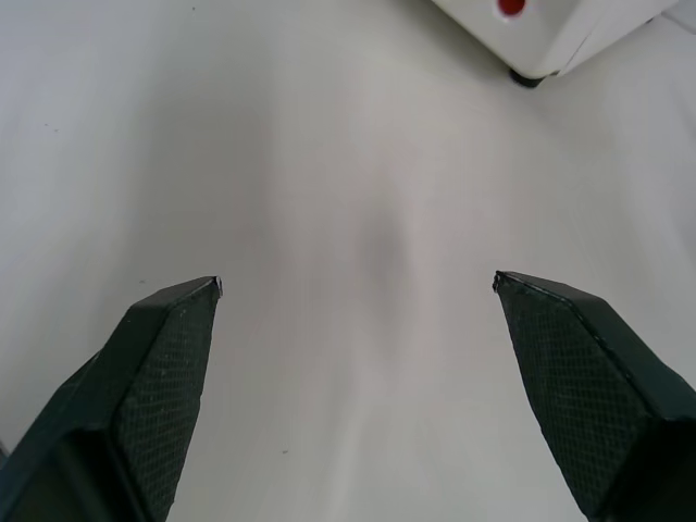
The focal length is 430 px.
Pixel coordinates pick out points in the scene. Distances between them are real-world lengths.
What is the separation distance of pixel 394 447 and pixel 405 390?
20 millimetres

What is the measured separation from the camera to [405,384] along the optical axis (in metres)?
0.160

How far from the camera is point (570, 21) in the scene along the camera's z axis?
0.617ft

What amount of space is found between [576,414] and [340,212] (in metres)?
0.136

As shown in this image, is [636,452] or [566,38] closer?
[636,452]

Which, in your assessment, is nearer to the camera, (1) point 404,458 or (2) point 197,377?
(2) point 197,377

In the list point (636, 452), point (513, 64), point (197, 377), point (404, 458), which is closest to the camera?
point (636, 452)

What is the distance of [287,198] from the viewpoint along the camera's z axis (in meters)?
0.190

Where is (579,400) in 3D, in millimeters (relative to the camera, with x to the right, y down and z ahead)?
(38, 23, 69)

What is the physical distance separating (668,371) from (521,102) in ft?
0.700

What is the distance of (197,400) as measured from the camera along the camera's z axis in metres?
0.084

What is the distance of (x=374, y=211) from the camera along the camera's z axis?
192mm

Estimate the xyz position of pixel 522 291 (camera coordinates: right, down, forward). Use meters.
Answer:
(0.038, 0.006, 0.089)

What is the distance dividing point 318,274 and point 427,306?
4.6 cm

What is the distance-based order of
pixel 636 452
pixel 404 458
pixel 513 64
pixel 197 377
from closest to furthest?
pixel 636 452
pixel 197 377
pixel 404 458
pixel 513 64

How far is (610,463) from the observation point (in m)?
0.061

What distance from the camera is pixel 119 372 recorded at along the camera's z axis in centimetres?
6.1

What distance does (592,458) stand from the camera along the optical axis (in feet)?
0.215

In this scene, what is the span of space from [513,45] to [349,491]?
21.3 centimetres

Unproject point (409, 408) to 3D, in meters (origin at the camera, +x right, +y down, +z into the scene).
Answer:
(0.024, 0.054, 0.157)

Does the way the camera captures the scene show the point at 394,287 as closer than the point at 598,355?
No

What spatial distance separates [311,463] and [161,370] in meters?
0.095

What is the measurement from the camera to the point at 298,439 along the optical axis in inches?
5.83
